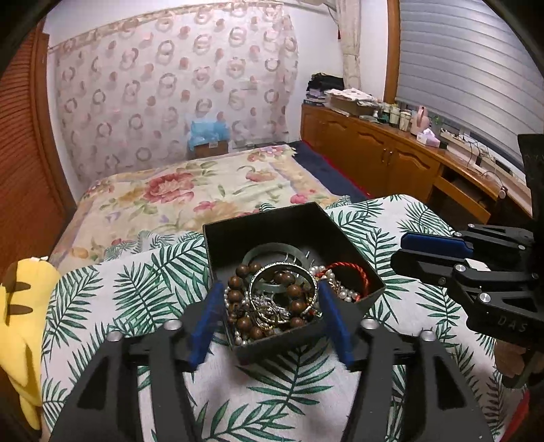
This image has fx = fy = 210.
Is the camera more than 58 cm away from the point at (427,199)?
yes
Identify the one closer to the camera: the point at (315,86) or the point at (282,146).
the point at (282,146)
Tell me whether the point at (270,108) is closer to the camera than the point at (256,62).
no
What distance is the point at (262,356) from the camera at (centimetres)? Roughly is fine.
15 cm
